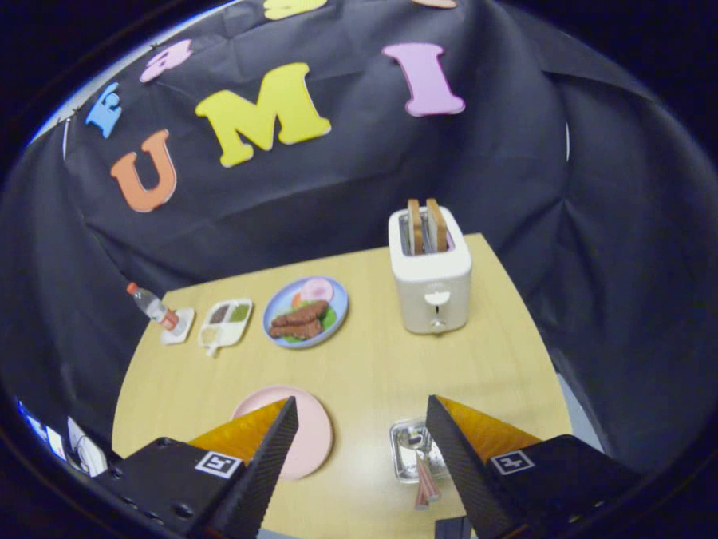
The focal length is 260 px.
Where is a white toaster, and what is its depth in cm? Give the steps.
Location: (430, 272)
Edge pixels: (394, 274), (470, 265)
Size in pixels = sqrt((470 - 394)**2 + (274 - 265)**2) = 77 px
Actual size ~ 11.4 cm
Depth = focal length * actual size / size in pixels = 260 * 11.4 / 77 = 38.5 cm
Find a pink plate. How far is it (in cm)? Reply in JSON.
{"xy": [313, 440], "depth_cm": 34.0}
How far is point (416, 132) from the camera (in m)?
0.536
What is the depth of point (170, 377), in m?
0.476
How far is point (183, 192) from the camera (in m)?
0.600
